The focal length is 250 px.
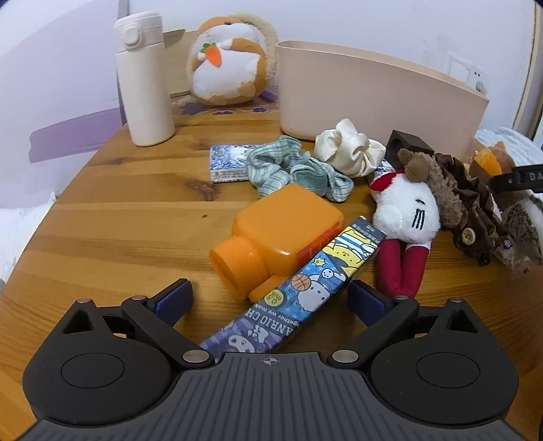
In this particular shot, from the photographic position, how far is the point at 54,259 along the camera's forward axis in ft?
0.545

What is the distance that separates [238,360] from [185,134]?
33.4 centimetres

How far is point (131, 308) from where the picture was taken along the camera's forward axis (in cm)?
8.4

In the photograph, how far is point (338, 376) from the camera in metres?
0.053

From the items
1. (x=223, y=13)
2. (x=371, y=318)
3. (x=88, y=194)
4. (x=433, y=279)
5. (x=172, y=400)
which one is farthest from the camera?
(x=223, y=13)

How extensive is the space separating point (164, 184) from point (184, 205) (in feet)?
0.154

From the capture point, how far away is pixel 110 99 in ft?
1.393

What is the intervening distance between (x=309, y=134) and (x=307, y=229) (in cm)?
18.7

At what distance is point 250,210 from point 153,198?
121mm

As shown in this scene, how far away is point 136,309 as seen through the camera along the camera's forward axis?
83 millimetres

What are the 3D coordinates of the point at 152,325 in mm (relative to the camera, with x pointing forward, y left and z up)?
(74, 40, -35)

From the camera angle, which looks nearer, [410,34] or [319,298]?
[319,298]

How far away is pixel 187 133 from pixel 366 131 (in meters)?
0.239

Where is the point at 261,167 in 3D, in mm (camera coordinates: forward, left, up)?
(227, 9, 51)

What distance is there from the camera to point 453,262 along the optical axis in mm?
177

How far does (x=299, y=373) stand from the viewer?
5.5 cm

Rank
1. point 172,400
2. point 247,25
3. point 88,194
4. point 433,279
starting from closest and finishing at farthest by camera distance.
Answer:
point 172,400 → point 433,279 → point 88,194 → point 247,25

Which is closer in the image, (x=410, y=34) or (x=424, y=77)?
(x=424, y=77)

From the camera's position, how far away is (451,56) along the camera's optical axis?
1.413ft

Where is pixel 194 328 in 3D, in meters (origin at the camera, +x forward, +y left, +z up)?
(0.140, 0.047, -0.064)

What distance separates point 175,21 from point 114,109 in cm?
24.1

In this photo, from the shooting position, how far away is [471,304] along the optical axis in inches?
5.74

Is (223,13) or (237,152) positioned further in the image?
(223,13)
